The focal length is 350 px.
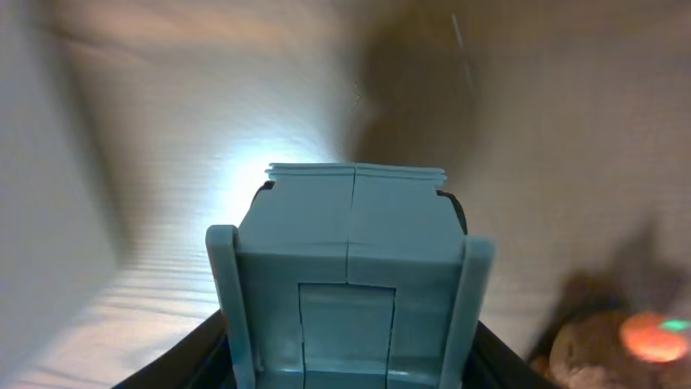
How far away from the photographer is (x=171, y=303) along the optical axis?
25.4 cm

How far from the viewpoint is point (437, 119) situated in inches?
7.38

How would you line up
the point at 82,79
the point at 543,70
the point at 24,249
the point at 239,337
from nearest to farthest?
1. the point at 239,337
2. the point at 543,70
3. the point at 82,79
4. the point at 24,249

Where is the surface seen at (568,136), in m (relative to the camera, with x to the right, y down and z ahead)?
(0.120, -0.030, 0.185)

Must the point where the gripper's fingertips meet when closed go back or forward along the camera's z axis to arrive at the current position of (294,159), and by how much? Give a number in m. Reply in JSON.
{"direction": "forward", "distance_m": 0.109}

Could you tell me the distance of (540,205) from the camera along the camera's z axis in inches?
7.94

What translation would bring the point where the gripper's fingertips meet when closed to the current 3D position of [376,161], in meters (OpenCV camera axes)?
(0.019, -0.053, 0.105)

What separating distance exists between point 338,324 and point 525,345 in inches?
9.10

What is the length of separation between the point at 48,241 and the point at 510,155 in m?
0.31

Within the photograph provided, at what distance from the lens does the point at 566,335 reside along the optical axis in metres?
0.21

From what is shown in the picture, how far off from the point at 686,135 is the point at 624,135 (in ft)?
0.10

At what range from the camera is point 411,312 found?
6.5 centimetres

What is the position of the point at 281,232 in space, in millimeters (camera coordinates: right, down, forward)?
(-11, 7, 66)

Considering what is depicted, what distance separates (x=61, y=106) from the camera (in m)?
0.20

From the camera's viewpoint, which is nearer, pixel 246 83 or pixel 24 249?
pixel 246 83

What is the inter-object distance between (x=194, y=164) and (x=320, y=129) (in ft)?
0.26

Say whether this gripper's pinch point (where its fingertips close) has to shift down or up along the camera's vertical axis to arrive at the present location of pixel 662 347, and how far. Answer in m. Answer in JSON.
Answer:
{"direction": "down", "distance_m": 0.044}

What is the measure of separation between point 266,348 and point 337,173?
41mm

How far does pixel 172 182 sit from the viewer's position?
21.6cm

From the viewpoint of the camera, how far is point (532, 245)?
8.35 inches

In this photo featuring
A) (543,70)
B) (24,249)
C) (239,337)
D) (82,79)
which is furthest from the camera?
(24,249)

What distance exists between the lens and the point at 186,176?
0.699 ft

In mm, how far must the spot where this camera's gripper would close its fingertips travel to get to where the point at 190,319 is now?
208

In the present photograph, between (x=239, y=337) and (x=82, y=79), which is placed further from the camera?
(x=82, y=79)

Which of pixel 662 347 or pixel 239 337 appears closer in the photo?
pixel 239 337

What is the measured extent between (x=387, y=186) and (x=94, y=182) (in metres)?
0.22

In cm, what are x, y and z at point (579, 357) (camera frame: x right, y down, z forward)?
(13.5, 9.4, 19.8)
